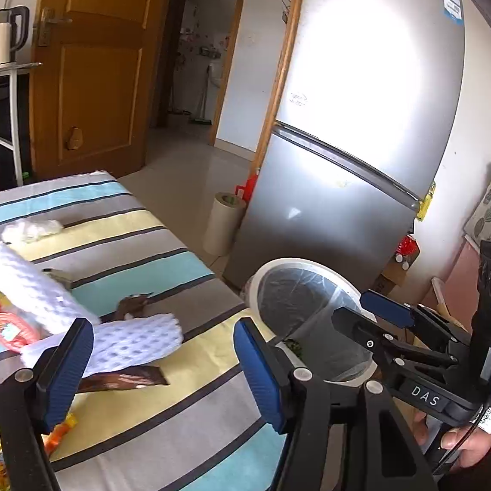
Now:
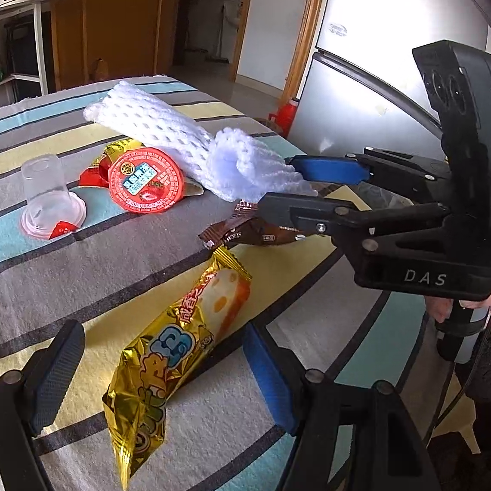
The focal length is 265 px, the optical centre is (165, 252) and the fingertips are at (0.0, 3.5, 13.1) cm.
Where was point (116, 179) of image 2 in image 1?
out of view
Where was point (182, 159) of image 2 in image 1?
[36, 321]
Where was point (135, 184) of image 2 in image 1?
[8, 335]
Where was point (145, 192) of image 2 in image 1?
[15, 341]
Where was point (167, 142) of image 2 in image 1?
[27, 306]
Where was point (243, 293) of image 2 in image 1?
[54, 438]
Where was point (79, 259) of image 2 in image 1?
out of view
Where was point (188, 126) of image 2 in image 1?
[47, 292]
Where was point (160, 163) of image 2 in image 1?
[20, 325]
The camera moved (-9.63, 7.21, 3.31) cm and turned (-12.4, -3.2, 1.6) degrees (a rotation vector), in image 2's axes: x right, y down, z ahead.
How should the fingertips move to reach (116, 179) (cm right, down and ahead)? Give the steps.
In image 1: out of view, so can't triangulate
Estimated depth ≈ 16.0 cm
Right of the camera ≈ -3.1 cm
Down from the camera ≈ -4.6 cm
From the fingertips = (right, down, depth) - fingertips = (-3.1, -4.6, 16.0) - (0.0, 3.5, 13.1) = (-3.1, -8.1, 2.9) cm
Between the fingers? no
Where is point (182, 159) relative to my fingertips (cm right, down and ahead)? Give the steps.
In image 1: (36, 321)
Lens distortion: too large to triangulate
Estimated depth ≈ 16.0 cm
Right of the camera ≈ 1.1 cm
Down from the camera ≈ -5.9 cm
From the fingertips = (right, down, depth) - fingertips = (1.1, -5.9, 16.0) - (0.0, 3.5, 13.1) = (1.1, -9.4, 2.9) cm
Between the fingers? no
